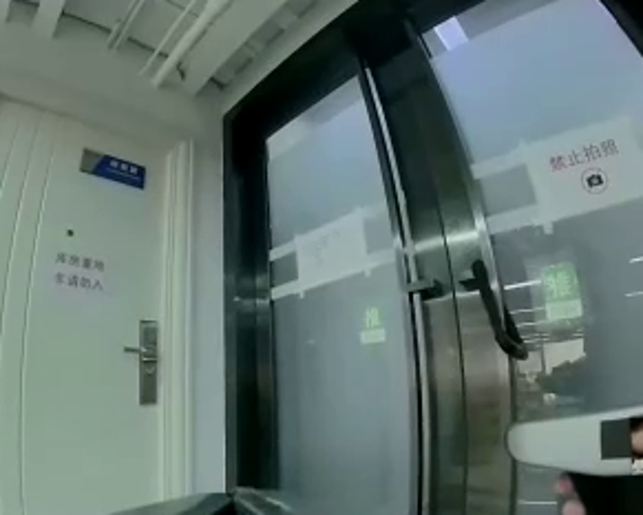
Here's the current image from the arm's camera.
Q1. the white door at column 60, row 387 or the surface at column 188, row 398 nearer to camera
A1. white door at column 60, row 387

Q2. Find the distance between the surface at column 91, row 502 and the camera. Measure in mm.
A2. 741

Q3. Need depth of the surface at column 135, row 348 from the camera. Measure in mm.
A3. 1081

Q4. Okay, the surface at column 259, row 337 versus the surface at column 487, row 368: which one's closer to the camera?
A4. surface at column 487, row 368

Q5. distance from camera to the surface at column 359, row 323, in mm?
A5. 1157

